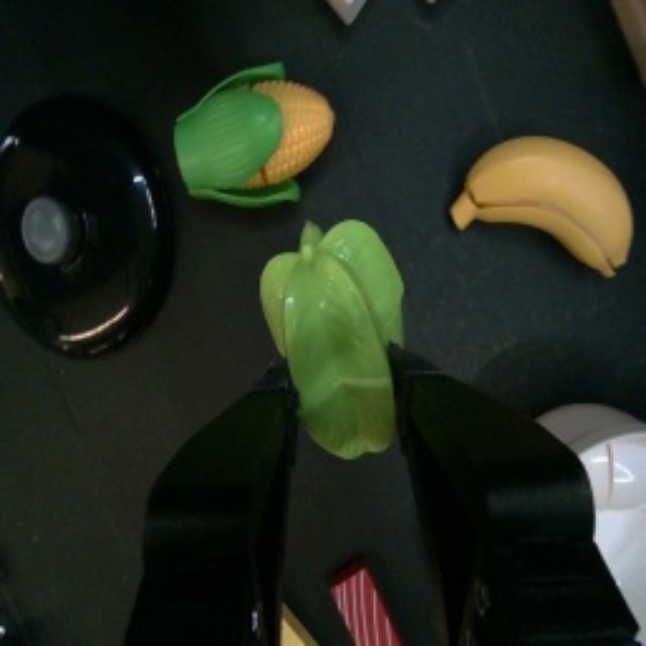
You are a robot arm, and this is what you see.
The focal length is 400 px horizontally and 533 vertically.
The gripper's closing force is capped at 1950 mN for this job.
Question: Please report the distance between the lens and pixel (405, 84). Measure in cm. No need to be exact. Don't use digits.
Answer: twenty-one centimetres

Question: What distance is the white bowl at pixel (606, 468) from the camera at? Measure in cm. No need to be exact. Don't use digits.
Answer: nineteen centimetres

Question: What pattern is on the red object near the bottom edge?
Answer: It has thin, light-coloured stripes.

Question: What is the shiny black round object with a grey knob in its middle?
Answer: It looks like a pot lid.

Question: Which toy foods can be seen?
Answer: Corn, a banana and a green leafy vegetable.

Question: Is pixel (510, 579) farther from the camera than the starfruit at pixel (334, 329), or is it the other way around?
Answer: the starfruit at pixel (334, 329)

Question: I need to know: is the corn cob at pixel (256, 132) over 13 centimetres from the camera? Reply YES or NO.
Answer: YES

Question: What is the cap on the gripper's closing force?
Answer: The closing force is capped at 1950 mN.

